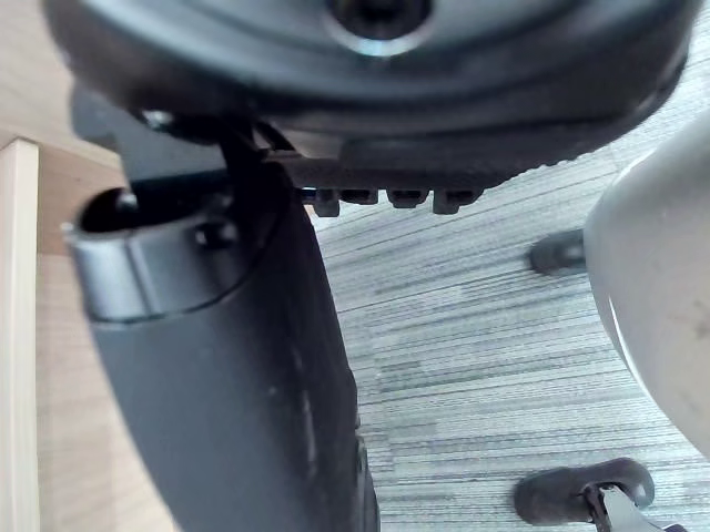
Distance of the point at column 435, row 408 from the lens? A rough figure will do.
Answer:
The point at column 435, row 408 sits about 0.56 m away.
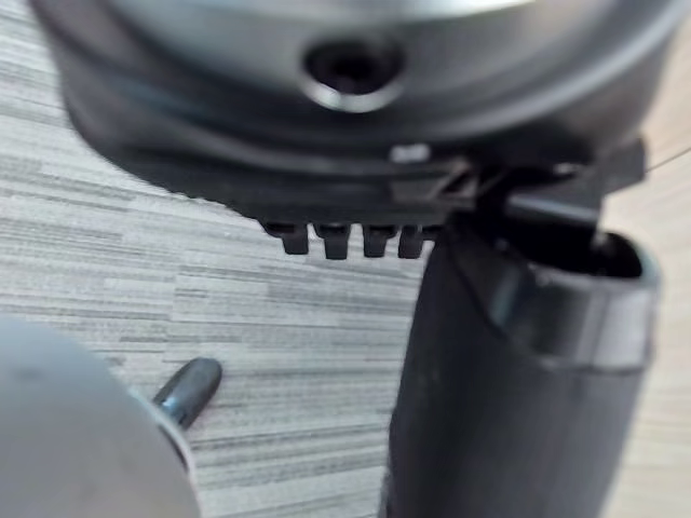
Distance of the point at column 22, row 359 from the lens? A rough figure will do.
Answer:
The point at column 22, row 359 sits about 0.13 m away.
